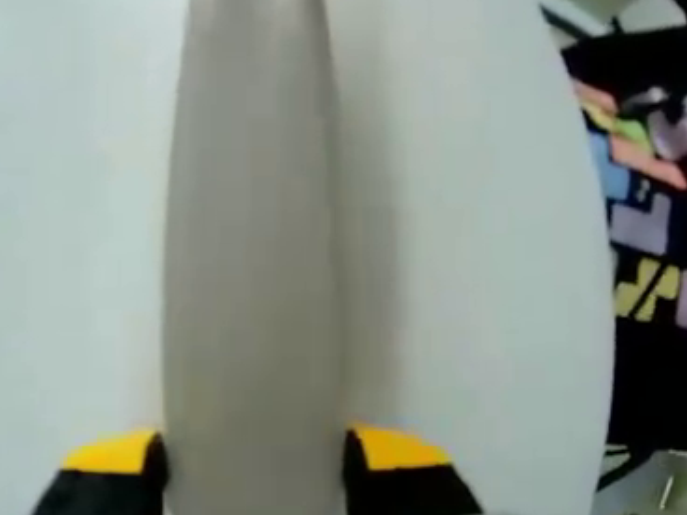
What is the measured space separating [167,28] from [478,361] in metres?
0.207

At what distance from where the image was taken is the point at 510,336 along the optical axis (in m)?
0.162

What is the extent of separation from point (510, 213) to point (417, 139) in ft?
0.184

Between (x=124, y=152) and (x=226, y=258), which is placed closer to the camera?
(x=226, y=258)

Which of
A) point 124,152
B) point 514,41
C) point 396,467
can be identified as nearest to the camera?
point 396,467

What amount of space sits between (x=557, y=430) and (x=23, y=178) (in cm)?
27.9

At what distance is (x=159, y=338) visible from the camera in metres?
0.128

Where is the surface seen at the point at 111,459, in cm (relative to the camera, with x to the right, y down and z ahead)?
(-5.4, 5.1, 7.3)

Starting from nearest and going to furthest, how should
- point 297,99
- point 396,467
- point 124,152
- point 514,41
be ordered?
point 396,467
point 297,99
point 124,152
point 514,41

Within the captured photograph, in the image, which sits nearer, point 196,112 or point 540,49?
point 196,112

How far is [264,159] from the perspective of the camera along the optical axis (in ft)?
0.329

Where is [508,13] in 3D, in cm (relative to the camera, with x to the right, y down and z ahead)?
(11.8, -15.5, 20.3)

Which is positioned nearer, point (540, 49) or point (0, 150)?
point (0, 150)

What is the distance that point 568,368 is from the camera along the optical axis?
16.9 centimetres

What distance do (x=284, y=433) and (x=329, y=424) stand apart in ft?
0.040

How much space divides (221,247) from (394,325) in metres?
0.081

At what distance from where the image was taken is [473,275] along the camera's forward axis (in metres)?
0.162

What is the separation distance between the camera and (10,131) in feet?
0.405

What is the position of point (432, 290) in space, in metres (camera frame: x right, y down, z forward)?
(0.037, 0.013, 0.156)

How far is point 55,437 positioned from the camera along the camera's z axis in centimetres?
11.1

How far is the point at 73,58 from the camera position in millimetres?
136

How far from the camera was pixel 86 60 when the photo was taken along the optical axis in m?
0.137

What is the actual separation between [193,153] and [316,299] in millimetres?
52
